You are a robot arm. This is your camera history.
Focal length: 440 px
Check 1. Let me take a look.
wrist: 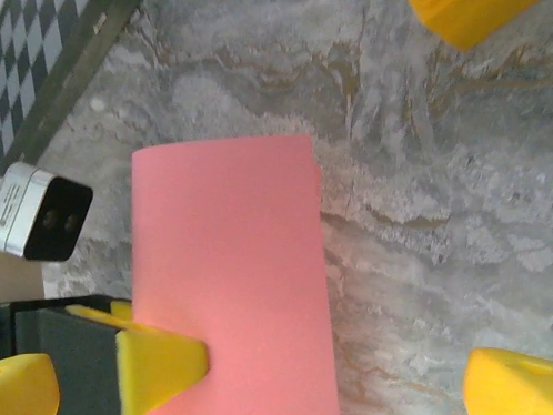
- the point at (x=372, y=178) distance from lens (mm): 212
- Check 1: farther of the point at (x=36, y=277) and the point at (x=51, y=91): point at (x=51, y=91)
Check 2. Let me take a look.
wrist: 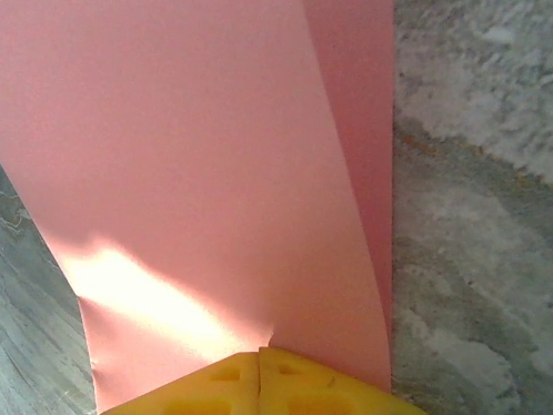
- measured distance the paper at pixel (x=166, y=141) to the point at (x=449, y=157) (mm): 57
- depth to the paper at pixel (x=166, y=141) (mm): 92
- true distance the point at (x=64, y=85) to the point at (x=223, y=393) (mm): 85
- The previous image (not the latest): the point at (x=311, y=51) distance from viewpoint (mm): 238
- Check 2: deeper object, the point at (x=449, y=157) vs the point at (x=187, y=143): point at (x=187, y=143)
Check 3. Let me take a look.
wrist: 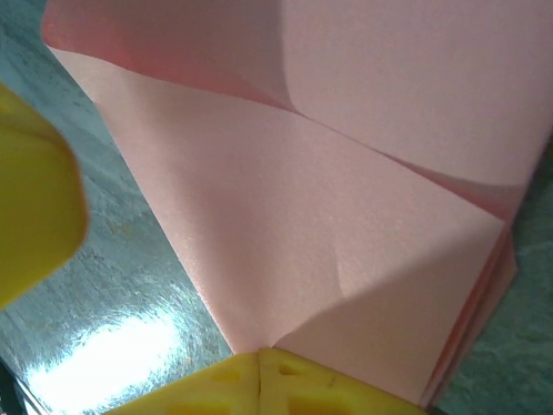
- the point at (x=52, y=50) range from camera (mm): 108
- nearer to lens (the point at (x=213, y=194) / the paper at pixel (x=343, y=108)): paper at pixel (x=343, y=108)
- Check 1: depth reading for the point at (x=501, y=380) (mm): 83
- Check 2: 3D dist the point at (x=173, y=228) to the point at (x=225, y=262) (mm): 16
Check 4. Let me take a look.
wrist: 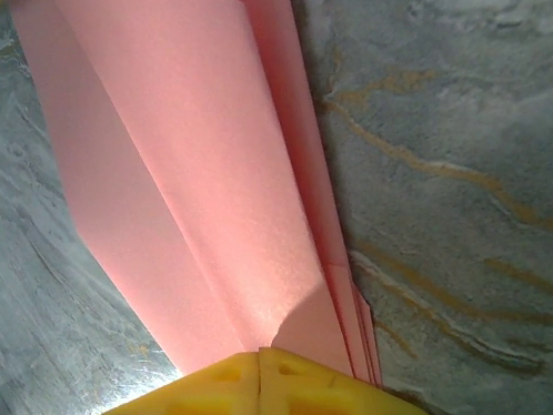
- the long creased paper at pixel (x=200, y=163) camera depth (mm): 86
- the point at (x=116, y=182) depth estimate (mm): 113
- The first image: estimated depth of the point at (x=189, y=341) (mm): 180
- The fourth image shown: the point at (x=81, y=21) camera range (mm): 103
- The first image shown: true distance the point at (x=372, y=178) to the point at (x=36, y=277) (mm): 178
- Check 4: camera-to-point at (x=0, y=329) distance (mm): 239
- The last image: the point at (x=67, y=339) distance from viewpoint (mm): 172
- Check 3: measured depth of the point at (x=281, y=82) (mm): 67
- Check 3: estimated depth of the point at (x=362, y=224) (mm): 66
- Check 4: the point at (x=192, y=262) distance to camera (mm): 100
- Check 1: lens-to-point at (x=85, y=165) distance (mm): 439
